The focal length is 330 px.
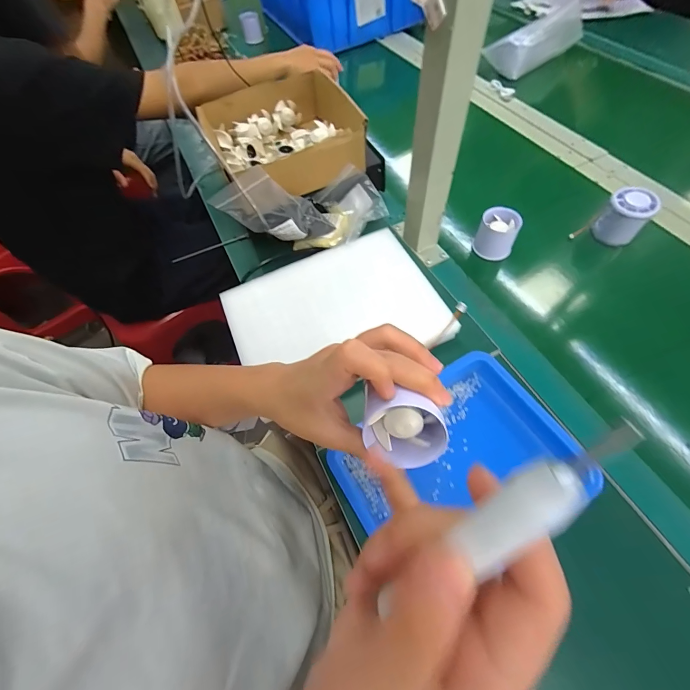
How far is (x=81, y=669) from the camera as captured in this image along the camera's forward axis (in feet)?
0.476

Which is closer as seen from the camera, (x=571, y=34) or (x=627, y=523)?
(x=627, y=523)

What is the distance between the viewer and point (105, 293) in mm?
796

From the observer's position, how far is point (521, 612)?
0.099 metres

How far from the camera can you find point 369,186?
1.614 ft

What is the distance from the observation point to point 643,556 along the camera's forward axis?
305 millimetres

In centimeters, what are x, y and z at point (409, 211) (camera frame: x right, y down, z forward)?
(9.1, -18.7, 46.7)

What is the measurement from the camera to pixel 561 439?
32.6cm

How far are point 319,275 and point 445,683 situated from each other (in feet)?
1.374

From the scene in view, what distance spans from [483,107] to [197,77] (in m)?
0.581

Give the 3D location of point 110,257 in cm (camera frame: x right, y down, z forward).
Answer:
(-53.3, -19.9, 75.8)

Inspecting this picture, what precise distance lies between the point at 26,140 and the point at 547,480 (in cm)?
86.9

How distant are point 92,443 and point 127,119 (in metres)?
0.614

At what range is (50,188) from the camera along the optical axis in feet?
2.087

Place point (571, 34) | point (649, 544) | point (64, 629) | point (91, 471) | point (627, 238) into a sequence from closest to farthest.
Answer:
point (64, 629) → point (91, 471) → point (649, 544) → point (627, 238) → point (571, 34)

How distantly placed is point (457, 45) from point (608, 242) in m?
0.364

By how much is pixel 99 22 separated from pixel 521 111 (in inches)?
56.33

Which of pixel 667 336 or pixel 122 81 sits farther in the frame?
pixel 667 336

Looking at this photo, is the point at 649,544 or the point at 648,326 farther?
the point at 648,326

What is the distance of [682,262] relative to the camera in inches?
23.61

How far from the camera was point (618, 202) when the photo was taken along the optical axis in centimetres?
45.4

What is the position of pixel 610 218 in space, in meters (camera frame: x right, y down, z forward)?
(0.374, -0.178, 0.468)

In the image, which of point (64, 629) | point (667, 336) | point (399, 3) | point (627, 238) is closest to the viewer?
point (64, 629)
